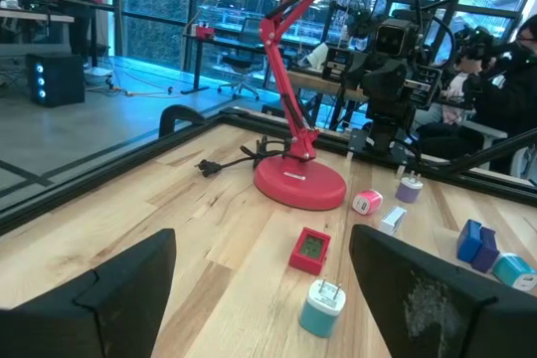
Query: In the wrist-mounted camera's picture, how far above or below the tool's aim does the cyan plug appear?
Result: 5.1 inches down
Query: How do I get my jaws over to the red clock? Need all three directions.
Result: 2.8 inches to the right / 5.5 inches down / 8.8 inches forward
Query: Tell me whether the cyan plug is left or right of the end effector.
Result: right
